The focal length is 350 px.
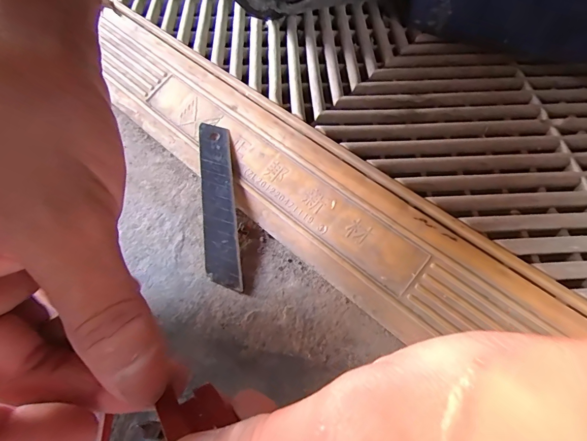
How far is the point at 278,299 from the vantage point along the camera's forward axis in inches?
6.53

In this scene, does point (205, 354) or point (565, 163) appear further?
point (565, 163)

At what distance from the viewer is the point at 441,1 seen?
218mm

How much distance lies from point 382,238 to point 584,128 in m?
0.147

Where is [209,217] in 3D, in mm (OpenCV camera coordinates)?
(-44, -2, 184)

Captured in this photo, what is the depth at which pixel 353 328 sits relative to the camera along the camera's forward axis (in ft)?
0.518

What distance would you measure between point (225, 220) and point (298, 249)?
40mm

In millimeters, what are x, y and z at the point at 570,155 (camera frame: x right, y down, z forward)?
(150, -35, 191)

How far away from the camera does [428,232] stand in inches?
6.49

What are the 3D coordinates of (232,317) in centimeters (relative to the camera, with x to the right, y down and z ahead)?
(-2.8, 4.4, 16.1)

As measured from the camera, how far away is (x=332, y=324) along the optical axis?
159mm

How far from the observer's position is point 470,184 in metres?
0.185

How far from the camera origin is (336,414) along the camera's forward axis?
0.067 meters

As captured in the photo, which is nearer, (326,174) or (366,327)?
(366,327)

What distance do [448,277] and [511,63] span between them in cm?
16.6

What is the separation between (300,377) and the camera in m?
0.147

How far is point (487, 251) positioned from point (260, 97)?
0.150 meters

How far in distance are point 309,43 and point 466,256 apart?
0.174 meters

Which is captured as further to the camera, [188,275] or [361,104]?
[361,104]

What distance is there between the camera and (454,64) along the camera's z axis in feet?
0.773

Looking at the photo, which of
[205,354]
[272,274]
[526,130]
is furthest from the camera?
[526,130]

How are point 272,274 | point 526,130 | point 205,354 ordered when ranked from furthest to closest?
point 526,130 > point 272,274 > point 205,354

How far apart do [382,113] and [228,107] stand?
92mm
